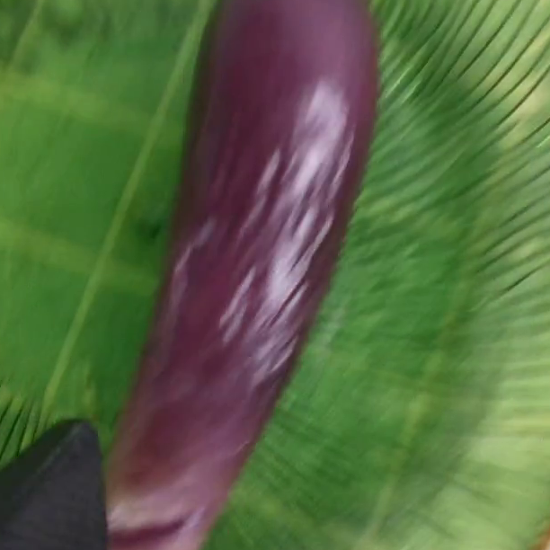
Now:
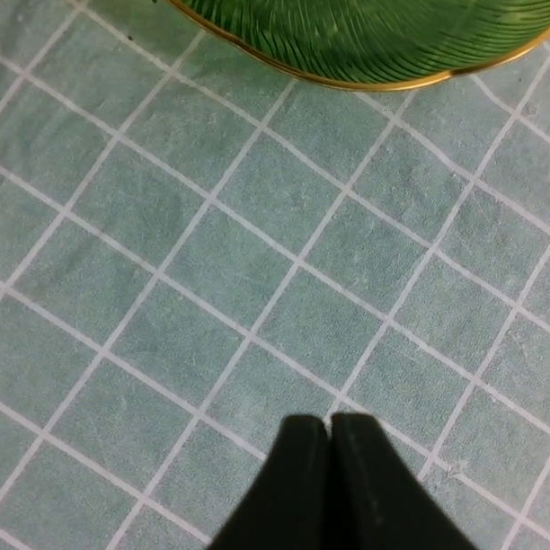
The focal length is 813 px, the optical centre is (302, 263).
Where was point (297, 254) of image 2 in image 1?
out of view
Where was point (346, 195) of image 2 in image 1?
out of view
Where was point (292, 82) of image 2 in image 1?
out of view
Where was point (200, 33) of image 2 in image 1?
out of view
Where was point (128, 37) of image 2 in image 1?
out of view
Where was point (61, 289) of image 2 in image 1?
out of view
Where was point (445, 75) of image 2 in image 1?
out of view
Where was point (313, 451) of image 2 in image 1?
on the gripper
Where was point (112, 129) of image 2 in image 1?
out of view
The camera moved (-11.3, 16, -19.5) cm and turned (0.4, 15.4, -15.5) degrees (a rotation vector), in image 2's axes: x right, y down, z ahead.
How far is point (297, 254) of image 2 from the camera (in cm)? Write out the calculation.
Match in image 1: out of view, so can't triangulate
Depth ≈ 36.5 cm
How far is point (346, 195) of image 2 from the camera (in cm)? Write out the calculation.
Match in image 1: out of view, so can't triangulate
Depth ≈ 37.2 cm
